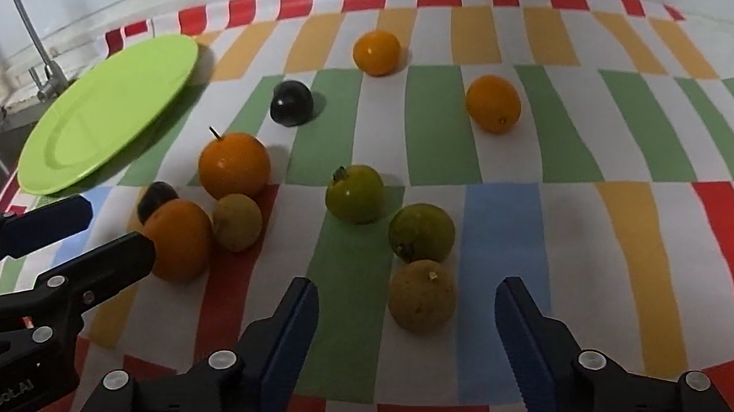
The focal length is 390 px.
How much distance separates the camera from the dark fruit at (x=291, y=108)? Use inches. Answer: 8.9 in
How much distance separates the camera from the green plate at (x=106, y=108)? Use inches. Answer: 11.0 in
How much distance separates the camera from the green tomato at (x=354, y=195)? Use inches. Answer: 6.7 in
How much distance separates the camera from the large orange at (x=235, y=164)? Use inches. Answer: 7.0 in
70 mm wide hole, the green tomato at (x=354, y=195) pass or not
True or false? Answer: true
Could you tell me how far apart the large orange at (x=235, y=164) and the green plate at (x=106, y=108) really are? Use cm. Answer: 23.3 cm
